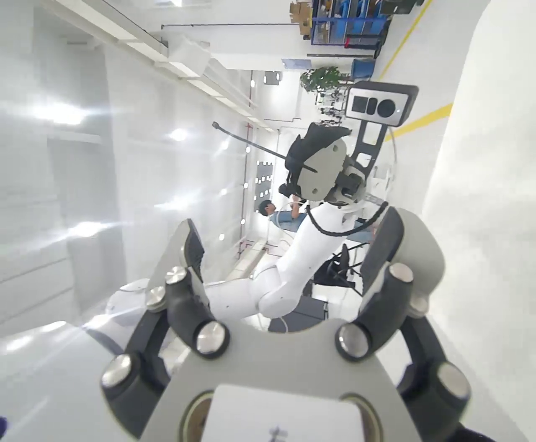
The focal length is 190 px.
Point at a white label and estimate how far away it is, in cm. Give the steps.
Pixel: (243, 413)
Edge pixels: (209, 413), (359, 413)
Apparent size = 359 - 209 = 150 px
Real size ~ 3.8 cm
Distance from the camera = focal length * real size / apparent size = 190 * 3.8 / 150 = 4.8 cm
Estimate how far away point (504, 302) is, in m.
0.22
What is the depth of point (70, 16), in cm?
296.8
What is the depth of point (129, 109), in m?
3.98
